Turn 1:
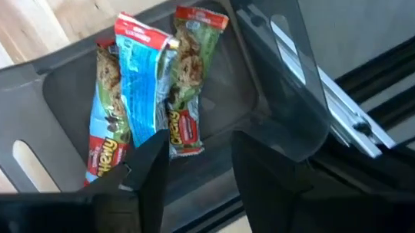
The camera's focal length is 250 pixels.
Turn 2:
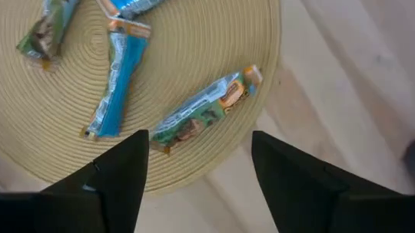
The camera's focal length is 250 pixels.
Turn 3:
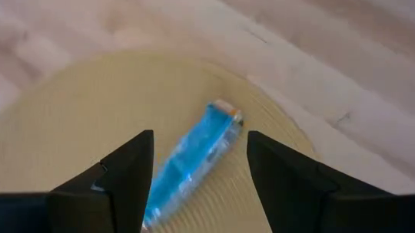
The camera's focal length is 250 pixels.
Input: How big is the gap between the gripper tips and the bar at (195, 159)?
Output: 9.9 cm
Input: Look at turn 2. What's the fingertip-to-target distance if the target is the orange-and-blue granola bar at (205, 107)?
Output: 13.7 cm
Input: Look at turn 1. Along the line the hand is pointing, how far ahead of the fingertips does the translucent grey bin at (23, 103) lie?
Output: 6.4 cm
